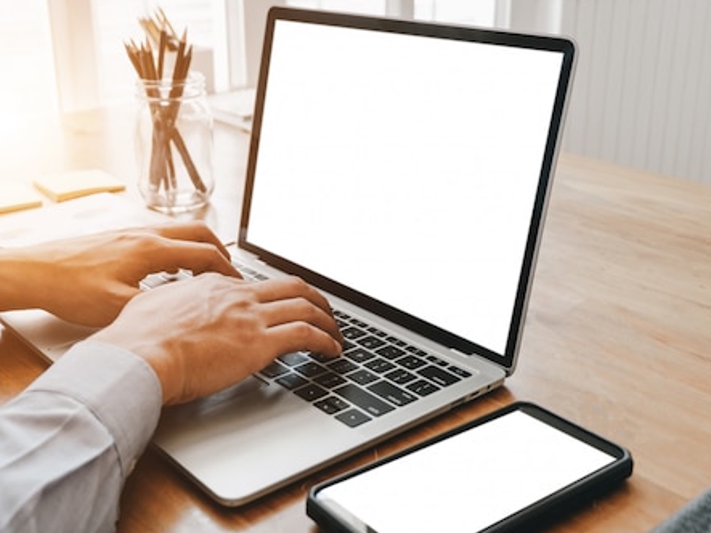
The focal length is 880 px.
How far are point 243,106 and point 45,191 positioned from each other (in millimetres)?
495

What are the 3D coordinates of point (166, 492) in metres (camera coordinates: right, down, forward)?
(-0.13, 0.15, 0.60)

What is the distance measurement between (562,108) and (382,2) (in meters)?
2.03

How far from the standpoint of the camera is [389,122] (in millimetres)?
809

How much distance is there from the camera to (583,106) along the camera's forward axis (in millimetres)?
2941

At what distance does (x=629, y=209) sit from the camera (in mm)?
1170

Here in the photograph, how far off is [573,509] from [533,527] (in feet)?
0.15

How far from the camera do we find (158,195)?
46.7 inches

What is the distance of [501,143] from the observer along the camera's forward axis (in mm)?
708

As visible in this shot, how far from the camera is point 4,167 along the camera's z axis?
134 cm

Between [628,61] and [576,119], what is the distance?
0.26 meters

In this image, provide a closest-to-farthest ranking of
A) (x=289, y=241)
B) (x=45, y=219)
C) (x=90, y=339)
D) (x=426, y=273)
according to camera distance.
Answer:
(x=90, y=339), (x=426, y=273), (x=289, y=241), (x=45, y=219)

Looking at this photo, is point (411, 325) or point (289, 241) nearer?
point (411, 325)

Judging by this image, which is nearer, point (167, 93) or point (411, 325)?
point (411, 325)

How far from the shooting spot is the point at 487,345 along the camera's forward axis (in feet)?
2.35

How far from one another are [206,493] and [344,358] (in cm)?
19

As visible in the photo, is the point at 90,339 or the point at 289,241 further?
the point at 289,241

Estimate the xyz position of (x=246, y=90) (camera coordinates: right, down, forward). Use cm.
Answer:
(-22, -35, 177)

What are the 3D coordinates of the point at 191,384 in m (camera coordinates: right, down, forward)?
(-0.12, 0.09, 0.65)

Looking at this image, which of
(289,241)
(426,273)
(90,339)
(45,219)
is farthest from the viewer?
(45,219)

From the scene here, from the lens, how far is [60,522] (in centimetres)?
51

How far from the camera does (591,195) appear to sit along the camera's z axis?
1.23 m

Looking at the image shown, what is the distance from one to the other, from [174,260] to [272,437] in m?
0.24
